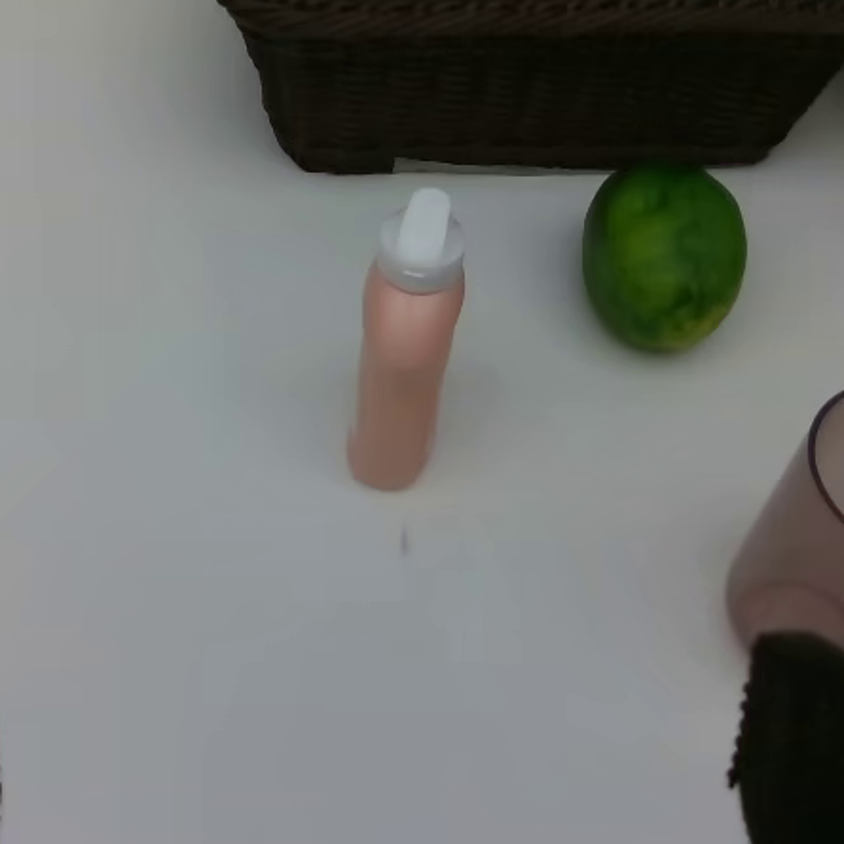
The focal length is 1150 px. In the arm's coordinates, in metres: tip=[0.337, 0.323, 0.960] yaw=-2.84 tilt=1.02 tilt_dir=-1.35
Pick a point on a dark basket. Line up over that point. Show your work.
Dark basket: pixel (552, 48)
Where the gripper would land: below the picture
Offset right in the picture ≈ 0.112 m
Offset up in the picture ≈ 0.338 m
Picture right, in the arm's axes = (cos(yaw), sin(yaw)) = (cos(-2.84), sin(-2.84)) = (-0.955, -0.297)
Picture up, in the arm's axes = (-sin(yaw), cos(yaw)) = (0.297, -0.955)
Move = offset right × picture right + offset up × picture up = 0.112 × (-0.955, -0.297) + 0.338 × (0.297, -0.955) = (-0.007, -0.356) m
Goal = tip + move = (0.337, 0.323) + (-0.007, -0.356) = (0.330, -0.033) m
Length of the move = √((-0.007)² + (-0.356)²) = 0.356 m
Already lined up (within 0.02 m)? 0.356 ≥ 0.02, so no
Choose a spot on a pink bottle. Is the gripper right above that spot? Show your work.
Pink bottle: pixel (404, 351)
Where the gripper would land: below the picture
Offset right in the picture ≈ 0.043 m
Offset up in the picture ≈ 0.175 m
Picture right, in the arm's axes = (cos(yaw), sin(yaw)) = (cos(-2.84), sin(-2.84)) = (-0.955, -0.297)
Picture up, in the arm's axes = (-sin(yaw), cos(yaw)) = (0.297, -0.955)
Move = offset right × picture right + offset up × picture up = 0.043 × (-0.955, -0.297) + 0.175 × (0.297, -0.955) = (0.011, -0.180) m
Goal = tip + move = (0.337, 0.323) + (0.011, -0.180) = (0.348, 0.143) m
Length of the move = √(0.011² + (-0.180)²) = 0.180 m
Lined up (within 0.02 m)? 0.180 ≥ 0.02, so no
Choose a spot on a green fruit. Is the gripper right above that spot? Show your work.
Green fruit: pixel (664, 256)
Where the gripper would land: below the picture
Offset right in the picture ≈ 0.152 m
Offset up in the picture ≈ 0.248 m
Picture right, in the arm's axes = (cos(yaw), sin(yaw)) = (cos(-2.84), sin(-2.84)) = (-0.955, -0.297)
Picture up, in the arm's axes = (-sin(yaw), cos(yaw)) = (0.297, -0.955)
Move = offset right × picture right + offset up × picture up = 0.152 × (-0.955, -0.297) + 0.248 × (0.297, -0.955) = (-0.072, -0.282) m
Goal = tip + move = (0.337, 0.323) + (-0.072, -0.282) = (0.265, 0.041) m
Length of the move = √((-0.072)² + (-0.282)²) = 0.291 m
Lined up (within 0.02 m)? 0.291 ≥ 0.02, so no
